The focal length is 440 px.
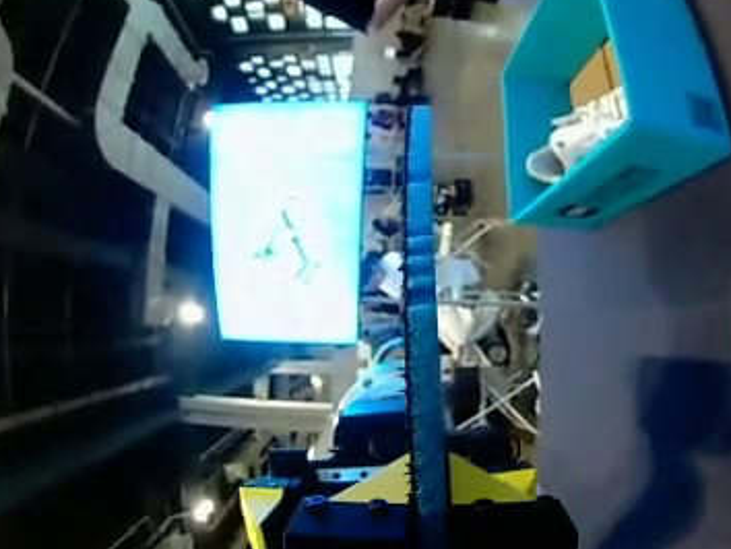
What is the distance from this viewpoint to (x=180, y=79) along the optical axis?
233.34 inches

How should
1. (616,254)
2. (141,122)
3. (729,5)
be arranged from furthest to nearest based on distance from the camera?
1. (141,122)
2. (616,254)
3. (729,5)

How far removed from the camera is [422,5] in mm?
5833

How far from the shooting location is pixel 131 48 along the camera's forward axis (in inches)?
190.52

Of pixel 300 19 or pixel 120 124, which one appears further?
pixel 300 19

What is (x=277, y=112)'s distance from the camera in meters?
1.611

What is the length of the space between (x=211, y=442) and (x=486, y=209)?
5.649 metres

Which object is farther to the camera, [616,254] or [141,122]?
[141,122]

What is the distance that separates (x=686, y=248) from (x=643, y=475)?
306 millimetres

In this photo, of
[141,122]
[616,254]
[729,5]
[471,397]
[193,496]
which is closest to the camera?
[729,5]

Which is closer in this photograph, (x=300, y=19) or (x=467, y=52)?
(x=467, y=52)

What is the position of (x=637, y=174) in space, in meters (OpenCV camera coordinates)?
(0.300, -0.118, 0.411)

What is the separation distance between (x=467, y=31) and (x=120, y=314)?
5788 mm

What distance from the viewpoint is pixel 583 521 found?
59.1 cm

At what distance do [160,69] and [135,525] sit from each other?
652.5 centimetres

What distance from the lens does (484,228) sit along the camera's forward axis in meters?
4.027

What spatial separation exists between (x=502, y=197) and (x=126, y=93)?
199.44 inches

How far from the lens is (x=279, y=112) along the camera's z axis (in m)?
1.612

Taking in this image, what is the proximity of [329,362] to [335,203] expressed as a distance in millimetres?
4843

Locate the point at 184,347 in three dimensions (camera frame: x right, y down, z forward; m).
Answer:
(-2.825, 1.082, 6.268)

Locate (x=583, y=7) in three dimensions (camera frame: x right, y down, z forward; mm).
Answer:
(295, -397, 485)

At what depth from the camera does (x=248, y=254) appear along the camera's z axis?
5.898 ft

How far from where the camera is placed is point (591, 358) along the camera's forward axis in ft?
2.088
